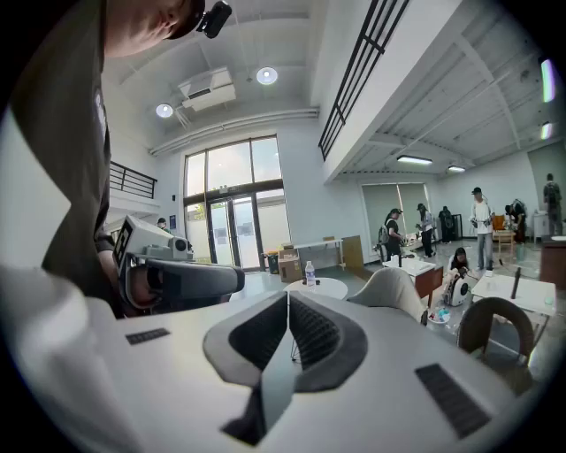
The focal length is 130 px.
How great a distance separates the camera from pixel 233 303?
3.09 inches

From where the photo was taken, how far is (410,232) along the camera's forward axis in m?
3.808

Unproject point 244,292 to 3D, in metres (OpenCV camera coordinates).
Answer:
(-0.869, 1.384, 2.475)

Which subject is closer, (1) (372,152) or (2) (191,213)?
(1) (372,152)

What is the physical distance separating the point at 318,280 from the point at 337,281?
159mm

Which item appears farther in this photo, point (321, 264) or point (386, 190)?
point (386, 190)

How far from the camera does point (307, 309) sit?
0.079m

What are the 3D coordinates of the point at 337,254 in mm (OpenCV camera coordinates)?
(1399, 832, 3538)

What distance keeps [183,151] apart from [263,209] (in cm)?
370.7

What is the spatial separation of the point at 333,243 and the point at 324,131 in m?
3.151

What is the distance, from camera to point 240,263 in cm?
386.1

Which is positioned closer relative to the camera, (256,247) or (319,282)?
(319,282)

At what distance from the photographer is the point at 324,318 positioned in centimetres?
6.5

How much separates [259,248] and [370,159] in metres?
3.905

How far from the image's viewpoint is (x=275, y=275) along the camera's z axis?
3.352 metres

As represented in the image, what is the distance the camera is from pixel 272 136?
13.415 ft

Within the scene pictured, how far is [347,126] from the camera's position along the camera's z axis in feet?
6.321

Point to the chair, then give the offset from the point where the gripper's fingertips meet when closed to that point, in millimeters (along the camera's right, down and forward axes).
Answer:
(388, 291), offset (693, 401, 610)
